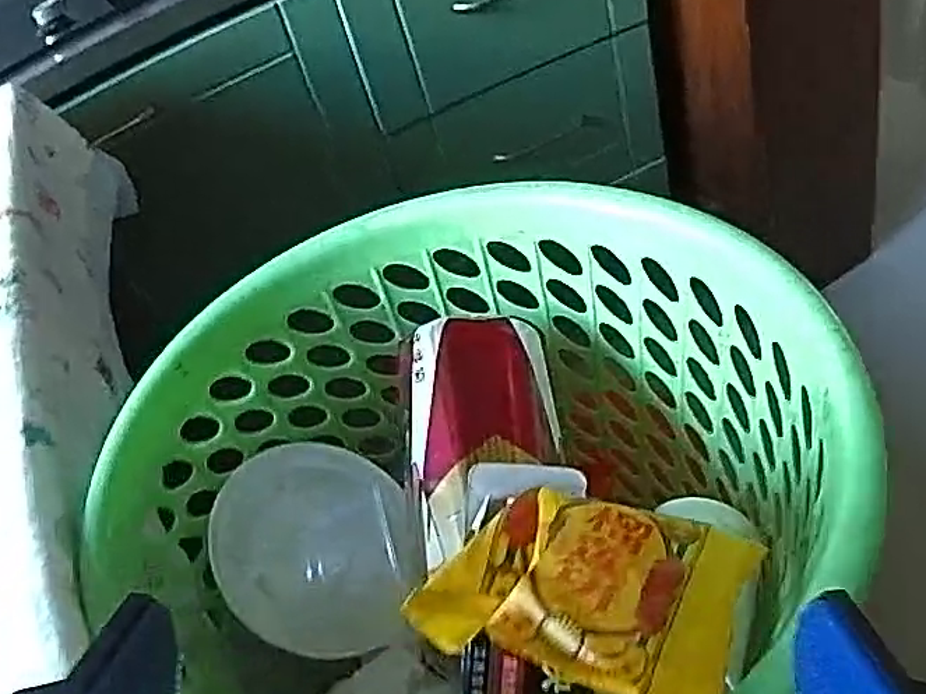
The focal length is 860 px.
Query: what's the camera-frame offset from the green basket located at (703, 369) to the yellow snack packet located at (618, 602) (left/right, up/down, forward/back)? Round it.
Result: left by 6cm, down by 6cm, back by 14cm
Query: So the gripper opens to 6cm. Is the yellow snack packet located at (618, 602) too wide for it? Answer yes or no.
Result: yes
